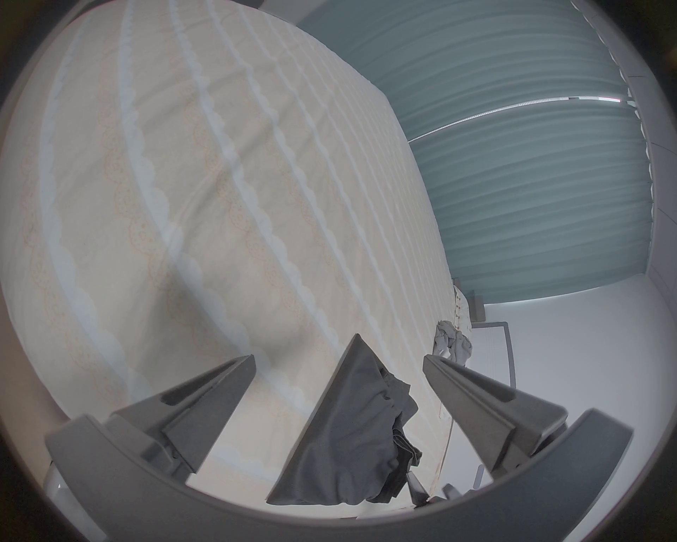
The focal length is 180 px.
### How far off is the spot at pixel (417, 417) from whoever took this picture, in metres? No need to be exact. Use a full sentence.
Looking through the camera, the spot at pixel (417, 417) is about 0.41 m away.

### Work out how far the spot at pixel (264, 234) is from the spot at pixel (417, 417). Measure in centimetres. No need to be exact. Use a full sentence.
The distance from the spot at pixel (264, 234) to the spot at pixel (417, 417) is 59 cm.

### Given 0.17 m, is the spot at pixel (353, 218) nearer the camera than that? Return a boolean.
false

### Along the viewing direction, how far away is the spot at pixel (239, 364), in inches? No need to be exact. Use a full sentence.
In this image, the depth of the spot at pixel (239, 364) is roughly 3 in.

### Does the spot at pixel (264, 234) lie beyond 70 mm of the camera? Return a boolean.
true

